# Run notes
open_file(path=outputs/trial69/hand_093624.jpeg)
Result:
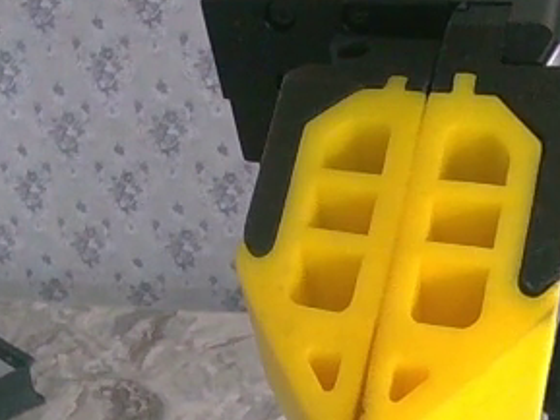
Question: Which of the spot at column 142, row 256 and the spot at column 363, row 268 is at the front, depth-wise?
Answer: spot at column 363, row 268

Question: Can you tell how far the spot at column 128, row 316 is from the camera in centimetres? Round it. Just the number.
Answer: 77

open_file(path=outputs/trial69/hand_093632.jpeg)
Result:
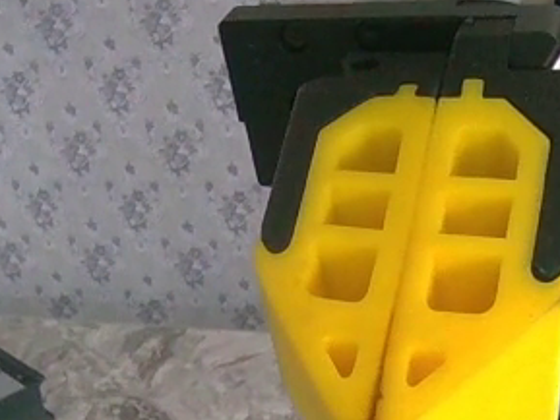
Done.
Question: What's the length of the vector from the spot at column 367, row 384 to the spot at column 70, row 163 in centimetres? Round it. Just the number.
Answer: 78

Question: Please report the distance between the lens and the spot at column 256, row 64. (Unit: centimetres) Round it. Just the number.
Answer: 16

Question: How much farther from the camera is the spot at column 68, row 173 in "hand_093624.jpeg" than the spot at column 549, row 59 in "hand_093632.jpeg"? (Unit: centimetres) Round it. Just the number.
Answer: 72

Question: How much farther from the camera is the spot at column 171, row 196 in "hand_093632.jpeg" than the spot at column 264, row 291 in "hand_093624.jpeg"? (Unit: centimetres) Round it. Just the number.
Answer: 71

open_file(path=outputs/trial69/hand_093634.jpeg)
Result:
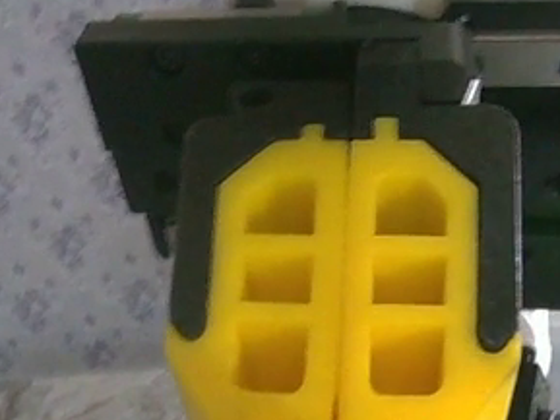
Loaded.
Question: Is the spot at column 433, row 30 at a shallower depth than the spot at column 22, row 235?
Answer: Yes

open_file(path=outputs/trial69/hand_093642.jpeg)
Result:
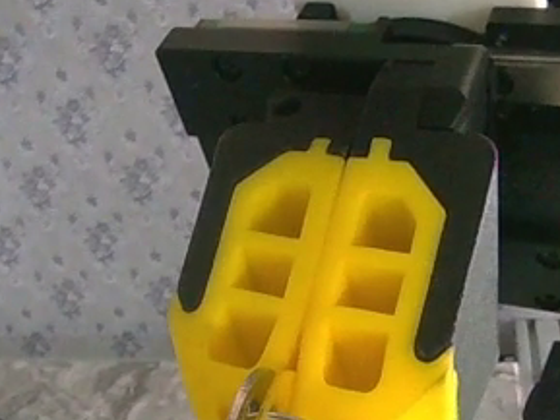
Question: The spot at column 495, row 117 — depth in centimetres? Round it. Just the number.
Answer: 16

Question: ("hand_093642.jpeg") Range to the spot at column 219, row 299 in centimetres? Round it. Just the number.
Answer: 13

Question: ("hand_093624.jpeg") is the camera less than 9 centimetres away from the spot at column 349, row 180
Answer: No

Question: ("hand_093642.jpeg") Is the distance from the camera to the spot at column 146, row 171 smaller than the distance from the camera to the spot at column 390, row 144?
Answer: No

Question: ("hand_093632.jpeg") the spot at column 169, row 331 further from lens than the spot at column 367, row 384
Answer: Yes

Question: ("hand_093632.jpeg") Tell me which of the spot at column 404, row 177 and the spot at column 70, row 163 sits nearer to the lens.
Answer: spot at column 404, row 177

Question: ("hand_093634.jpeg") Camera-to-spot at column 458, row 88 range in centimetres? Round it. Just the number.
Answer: 12

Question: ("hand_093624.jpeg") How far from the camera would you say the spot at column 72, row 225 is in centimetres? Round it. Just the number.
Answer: 88

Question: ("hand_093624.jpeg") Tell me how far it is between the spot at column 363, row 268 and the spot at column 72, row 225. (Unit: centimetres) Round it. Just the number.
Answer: 80

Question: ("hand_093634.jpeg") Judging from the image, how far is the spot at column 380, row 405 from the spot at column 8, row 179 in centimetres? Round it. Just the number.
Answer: 70

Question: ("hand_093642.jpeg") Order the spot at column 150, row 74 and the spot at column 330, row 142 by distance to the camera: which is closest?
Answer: spot at column 330, row 142

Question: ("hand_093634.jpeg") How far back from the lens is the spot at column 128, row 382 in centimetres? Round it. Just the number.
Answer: 70

